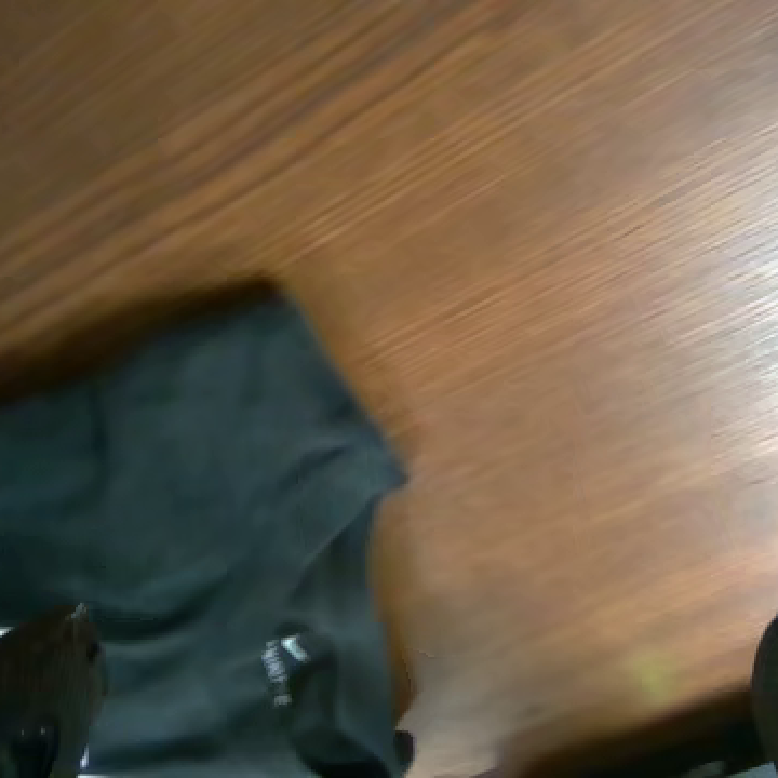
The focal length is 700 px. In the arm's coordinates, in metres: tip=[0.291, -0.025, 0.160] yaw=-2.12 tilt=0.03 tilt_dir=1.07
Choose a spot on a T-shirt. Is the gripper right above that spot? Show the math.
T-shirt: pixel (158, 495)
Going straight down, the gripper lands at: (444, 285)
Offset right in the image: about -0.112 m
Offset up in the image: about -0.084 m
Image right, in the arm's axes = (cos(yaw), sin(yaw)) = (cos(-2.12), sin(-2.12)) = (-0.522, -0.853)
Image up, in the arm's axes = (-sin(yaw), cos(yaw)) = (0.853, -0.522)
Move = offset right * image right + offset up * image up = -0.112 * (-0.522, -0.853) + (-0.084) * (0.853, -0.522) = (-0.013, 0.139) m
Goal = tip + move = (0.291, -0.025) + (-0.013, 0.139) = (0.278, 0.114) m
Distance to move = sqrt((-0.013)^2 + 0.139^2) = 0.140 m
Lined up (within 0.02 m)? 0.140 >= 0.02, so no
